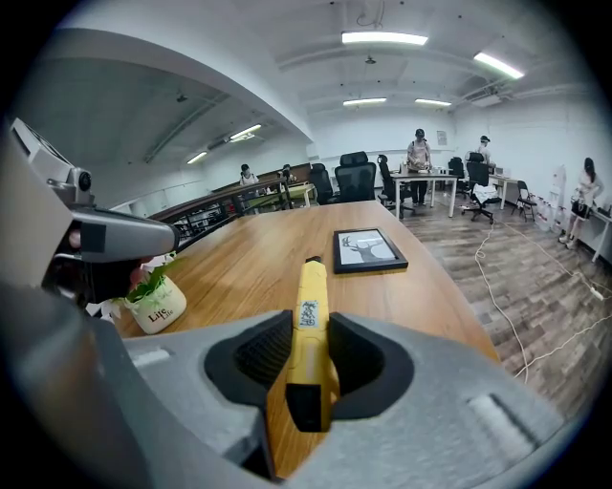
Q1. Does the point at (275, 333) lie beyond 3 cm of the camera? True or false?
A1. True.

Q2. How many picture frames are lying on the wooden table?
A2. One

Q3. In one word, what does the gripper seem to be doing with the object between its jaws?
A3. Grasping

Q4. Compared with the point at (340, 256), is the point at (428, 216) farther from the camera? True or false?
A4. True.

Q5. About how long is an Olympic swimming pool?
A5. An Olympic swimming pool is 50 metres long.

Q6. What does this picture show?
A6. A wide-angle view from a gripper holding a yellow tool over a wooden table, with a framed picture and a potted plant nearby and people in the office-like room behind.

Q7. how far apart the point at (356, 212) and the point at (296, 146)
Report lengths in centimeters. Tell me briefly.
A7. Looks like 541 cm.

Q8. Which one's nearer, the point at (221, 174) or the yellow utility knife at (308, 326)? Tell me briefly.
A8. Looks like the yellow utility knife at (308, 326).

